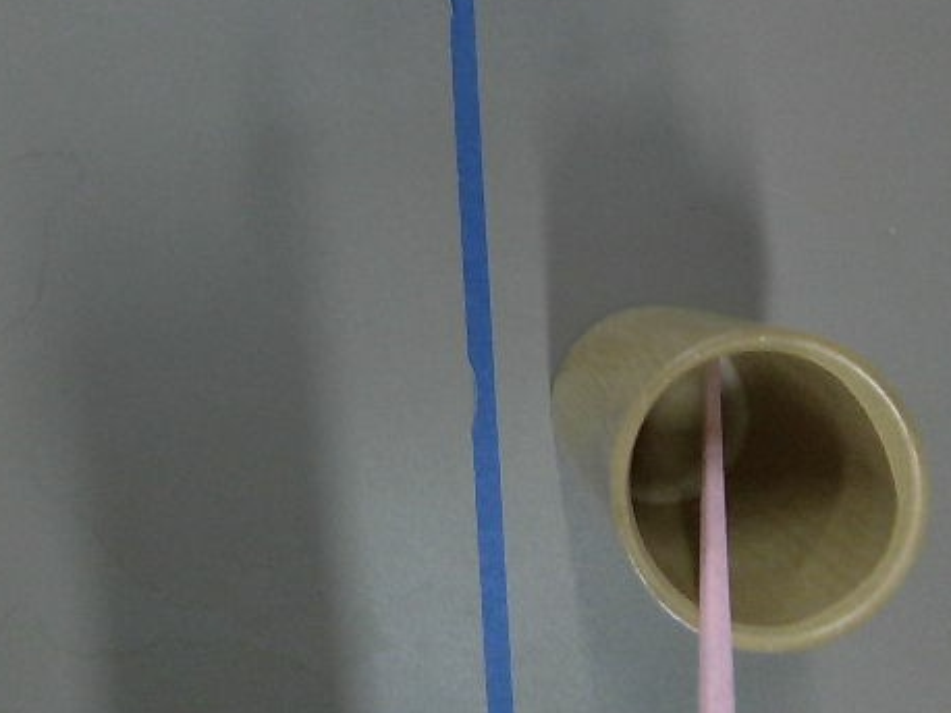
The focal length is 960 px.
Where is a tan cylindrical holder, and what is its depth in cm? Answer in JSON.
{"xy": [825, 468], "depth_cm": 29.8}
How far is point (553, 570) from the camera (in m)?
0.372
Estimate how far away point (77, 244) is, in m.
0.377
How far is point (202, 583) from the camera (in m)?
0.372
